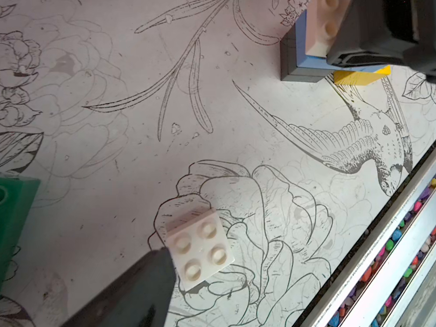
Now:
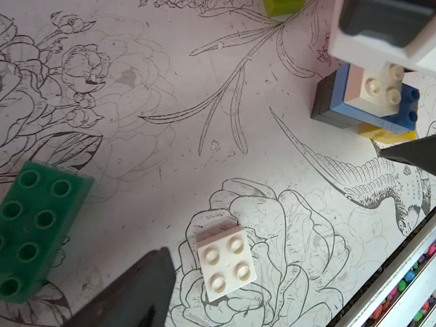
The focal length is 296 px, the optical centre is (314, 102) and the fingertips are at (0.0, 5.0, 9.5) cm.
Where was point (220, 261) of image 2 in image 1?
[193, 248]
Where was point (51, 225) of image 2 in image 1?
out of view
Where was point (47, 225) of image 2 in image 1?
out of view
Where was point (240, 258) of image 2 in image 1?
[214, 242]
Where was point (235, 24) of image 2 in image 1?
out of view
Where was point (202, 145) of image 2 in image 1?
[161, 129]
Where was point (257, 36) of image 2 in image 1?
[210, 4]
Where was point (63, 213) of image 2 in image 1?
[3, 222]
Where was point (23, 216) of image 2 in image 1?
out of view
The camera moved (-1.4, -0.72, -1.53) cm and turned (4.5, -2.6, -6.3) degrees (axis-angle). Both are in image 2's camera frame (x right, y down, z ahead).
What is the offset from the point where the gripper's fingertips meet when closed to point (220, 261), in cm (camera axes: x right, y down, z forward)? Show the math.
Same point in image 1: (193, 248)
Lens distortion: small
With the camera's turn undone = (193, 248) rotated by (-4.5, 2.6, 6.3) degrees = (187, 261)
Disparity in x = 187 − 220 = -33 px
Pixels from centre = 187 − 314 = -127 px
Depth = (focal length × move right − pixels from centre × move ahead) ÷ disparity = (296 × (-1.4) − (-127) × (-1.53)) ÷ (-33) = (-414.4 − 194.31) ÷ (-33) = -608.71 ÷ (-33) = 18.4 cm
Right of the camera ≈ -5.8 cm
Down from the camera ≈ 9.2 cm
Offset = (right, down, depth) − fingertips = (-5.8, 9.2, 18.4) − (0.0, 5.0, 9.5) = (-5.8, 4.2, 8.9) cm
Would the fingertips close on that exact spot? no
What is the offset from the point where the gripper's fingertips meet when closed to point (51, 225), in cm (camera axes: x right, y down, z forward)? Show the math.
Same point in image 1: out of view, so can't triangulate
Depth by eye ≈ 16.2 cm
Right of the camera ≈ -14.4 cm
Down from the camera ≈ 6.3 cm
Offset = (right, down, depth) − fingertips = (-14.4, 6.3, 16.2) − (0.0, 5.0, 9.5) = (-14.4, 1.3, 6.7) cm
Would the fingertips close on that exact spot? no
